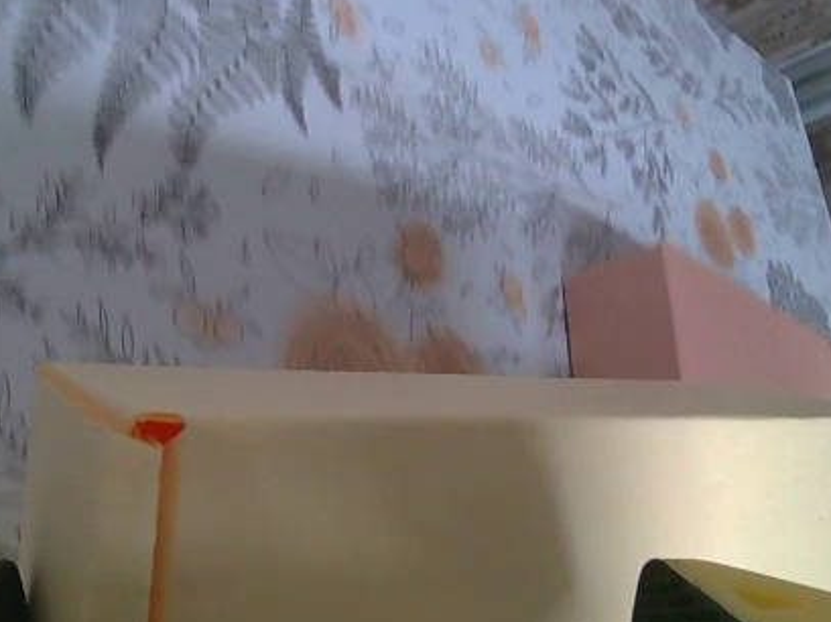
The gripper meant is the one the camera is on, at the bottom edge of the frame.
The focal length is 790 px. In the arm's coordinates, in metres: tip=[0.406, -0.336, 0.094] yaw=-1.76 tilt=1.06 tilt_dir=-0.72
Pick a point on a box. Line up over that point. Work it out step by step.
Box: at (474, 576)
Spot straight below the gripper: (332, 599)
Gap right in the picture ≈ 0.010 m
Gap up in the picture ≈ 0.003 m
Picture right, in the arm's axes = (cos(yaw), sin(yaw)) = (cos(-1.76), sin(-1.76)) = (-0.188, -0.982)
Picture up, in the arm's axes = (-sin(yaw), cos(yaw)) = (0.982, -0.188)
Move = gap right · picture right + gap up · picture up = 0.010 · (-0.188, -0.982) + 0.003 · (0.982, -0.188) = (0.001, -0.010) m
Target = tip + move = (0.406, -0.336) + (0.001, -0.010) = (0.407, -0.346) m
Distance to move = √(0.001² + (-0.010)²) = 0.010 m
Lined up before the move (within 0.02 m)? 0.010 < 0.02, so yes
